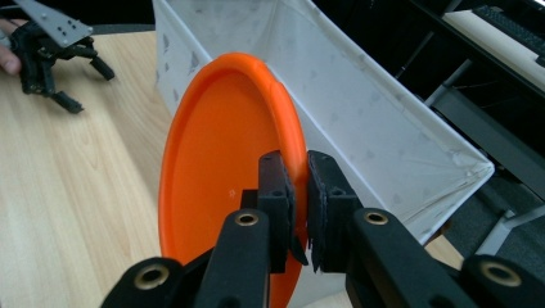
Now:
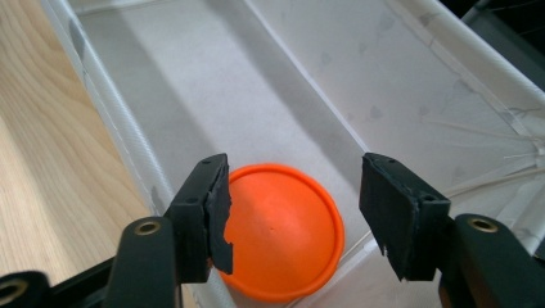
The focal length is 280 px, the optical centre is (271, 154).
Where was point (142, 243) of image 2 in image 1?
on the gripper
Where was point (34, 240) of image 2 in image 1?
[147, 223]
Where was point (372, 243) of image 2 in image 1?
hidden
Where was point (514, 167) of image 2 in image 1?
[456, 185]
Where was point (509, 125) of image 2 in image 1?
[451, 159]
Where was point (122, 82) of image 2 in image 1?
hidden
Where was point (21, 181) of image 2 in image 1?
[137, 185]
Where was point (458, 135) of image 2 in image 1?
[423, 167]
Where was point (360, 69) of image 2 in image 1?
[359, 125]
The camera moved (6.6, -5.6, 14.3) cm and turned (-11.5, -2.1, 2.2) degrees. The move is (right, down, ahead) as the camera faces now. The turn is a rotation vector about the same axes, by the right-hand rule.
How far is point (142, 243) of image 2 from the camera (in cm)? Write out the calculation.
Same point in image 1: it moves with the camera, so can't triangulate
Depth by eye ≈ 6.2 cm
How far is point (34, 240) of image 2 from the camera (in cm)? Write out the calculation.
Same point in image 1: (147, 223)
Lens distortion: small
With the camera's turn undone = (147, 223) rotated by (11.5, 2.1, -2.2) degrees = (164, 169)
Shift in x = 164 - 34 = 130 px
Pixels from centre = 164 - 271 = -107 px
Depth = (focal length × move right - pixels from centre × move ahead) / shift = (280 × 6.6 - (-107) × 14.3) / 130 = (1848 - (-1530.1)) / 130 = 3378.1 / 130 = 26.0 cm
